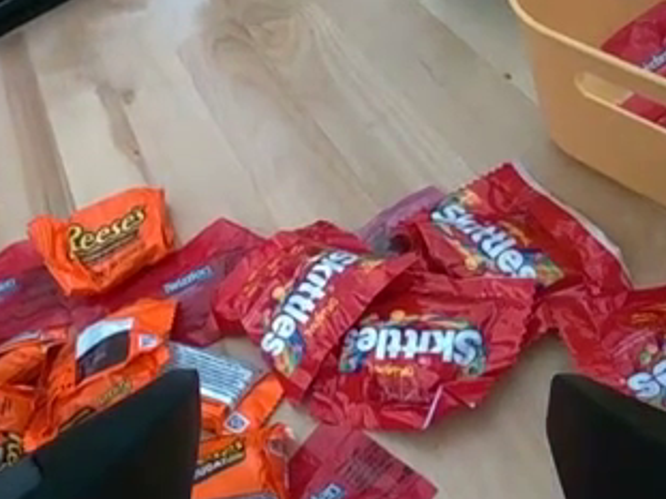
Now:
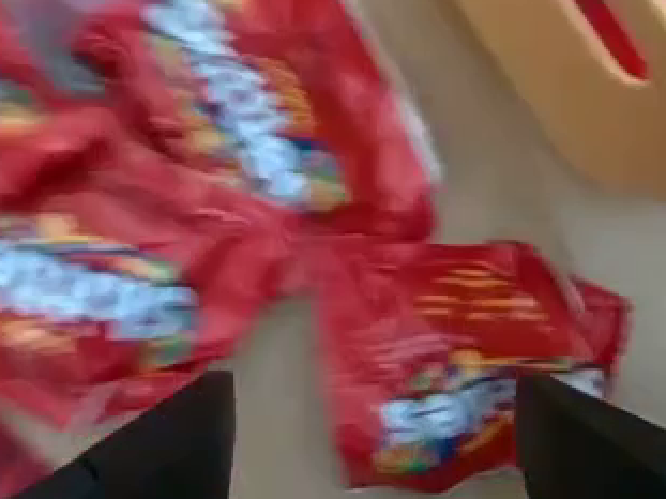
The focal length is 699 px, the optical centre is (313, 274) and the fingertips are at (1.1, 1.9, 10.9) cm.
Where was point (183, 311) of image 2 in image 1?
[475, 344]
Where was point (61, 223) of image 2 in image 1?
[400, 313]
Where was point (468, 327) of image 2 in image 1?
out of view
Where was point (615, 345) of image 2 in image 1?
out of view
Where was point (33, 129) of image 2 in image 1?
[380, 265]
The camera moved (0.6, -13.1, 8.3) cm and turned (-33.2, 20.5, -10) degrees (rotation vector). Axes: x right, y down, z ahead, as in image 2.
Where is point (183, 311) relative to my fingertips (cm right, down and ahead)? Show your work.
In image 1: (475, 344)
Lens distortion: small
Corrected for the turn = (475, 344) rotated by (33.2, -20.5, 10) degrees = (242, -82)
Parallax in y = -82 − 311 = -393 px
Pixels from centre = -82 − 274 = -356 px
Depth = (focal length × move down − pixels from centre × move ahead) ÷ parallax = (699 × (-13.1) − (-356) × 8.3) ÷ (-393) = (-9156.9 − (-2954.8)) ÷ (-393) = -6202.1 ÷ (-393) = 15.8 cm
Right of the camera = (x − centre x) × depth ÷ focal length = (183 − 313) × 15.8 ÷ 699 = -2.9 cm
Down from the camera = (y − centre y) × depth ÷ focal length = (311 − 274) × 15.8 ÷ 699 = 0.8 cm
Offset = (right, down, depth) − fingertips = (-2.9, 0.8, 15.8) − (1.1, 1.9, 10.9) = (-4.0, -1.1, 4.9) cm
If I closed now, would that point be between the fingertips? no
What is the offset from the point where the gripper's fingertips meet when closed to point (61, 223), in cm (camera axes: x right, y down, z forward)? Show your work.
In image 1: (400, 313)
Lens distortion: small
Corrected for the turn = (400, 313) rotated by (33.2, -20.5, 10) degrees = (165, -144)
Parallax in y = -144 − 223 = -367 px
Pixels from centre = -144 − 274 = -418 px
Depth = (focal length × move down − pixels from centre × move ahead) ÷ parallax = (699 × (-13.1) − (-418) × 8.3) ÷ (-367) = (-9156.9 − (-3469.4)) ÷ (-367) = -5687.5 ÷ (-367) = 15.5 cm
Right of the camera = (x − centre x) × depth ÷ focal length = (61 − 313) × 15.5 ÷ 699 = -5.6 cm
Down from the camera = (y − centre y) × depth ÷ focal length = (223 − 274) × 15.5 ÷ 699 = -1.1 cm
Offset = (right, down, depth) − fingertips = (-5.6, -1.1, 15.5) − (1.1, 1.9, 10.9) = (-6.7, -3.0, 4.6) cm
If I closed now, would that point be between the fingertips? no
